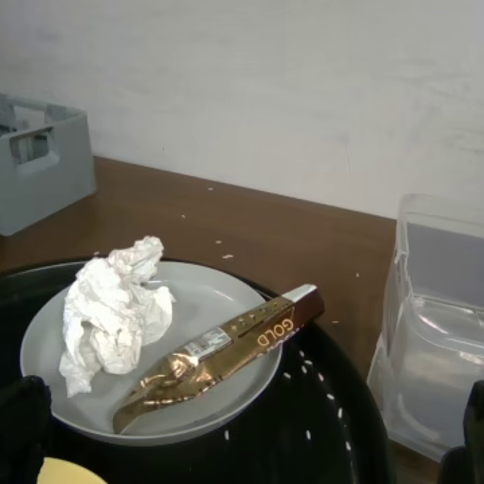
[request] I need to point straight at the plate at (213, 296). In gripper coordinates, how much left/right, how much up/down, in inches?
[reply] Left by 1.6 in, down by 5.5 in.
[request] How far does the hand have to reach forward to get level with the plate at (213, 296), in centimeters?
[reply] Approx. 26.8 cm.
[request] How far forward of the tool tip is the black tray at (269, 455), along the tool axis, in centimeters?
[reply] Approx. 12.1 cm.
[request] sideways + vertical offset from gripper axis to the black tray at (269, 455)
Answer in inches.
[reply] Right by 0.3 in, down by 6.5 in.
